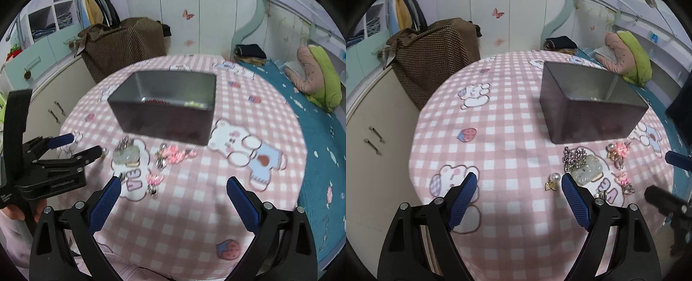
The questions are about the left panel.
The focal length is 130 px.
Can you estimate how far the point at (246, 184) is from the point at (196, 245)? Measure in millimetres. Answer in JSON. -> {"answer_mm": 96}
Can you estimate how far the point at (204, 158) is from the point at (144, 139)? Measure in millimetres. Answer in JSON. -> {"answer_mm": 95}
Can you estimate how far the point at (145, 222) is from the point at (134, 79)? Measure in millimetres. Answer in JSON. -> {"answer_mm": 228}
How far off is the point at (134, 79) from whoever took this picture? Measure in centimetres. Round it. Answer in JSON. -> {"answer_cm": 22}
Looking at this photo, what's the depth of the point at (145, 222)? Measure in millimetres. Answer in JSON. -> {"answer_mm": 131}
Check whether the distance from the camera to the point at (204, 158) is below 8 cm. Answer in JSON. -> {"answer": false}
